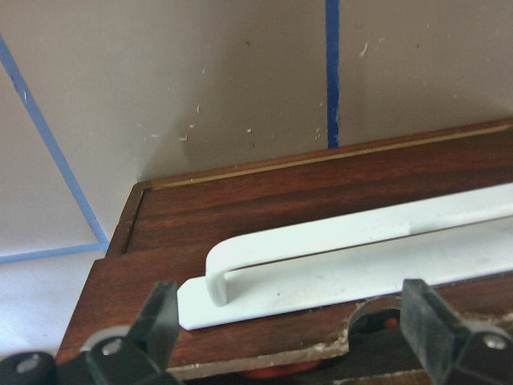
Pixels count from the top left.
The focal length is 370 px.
How far do you have to raise or lower the gripper, in its own frame, to point straight at the white bar handle at pixel x=467, y=208? Reply in plain English. -> In gripper coordinates, the vertical delta from the gripper's pointing axis to the white bar handle at pixel x=467, y=208 is 29mm up.
What's the left-right separation from the fingertips to the white bar handle at pixel x=467, y=208? Reply in plain English. -> The left-right offset of the white bar handle at pixel x=467, y=208 with respect to the end effector is 79mm right.
How much more must the gripper move forward for its fingers to be level with the white bar handle at pixel x=467, y=208? Reply in plain English. -> The forward distance from the fingertips along the gripper's pointing direction to the white bar handle at pixel x=467, y=208 is 15mm.
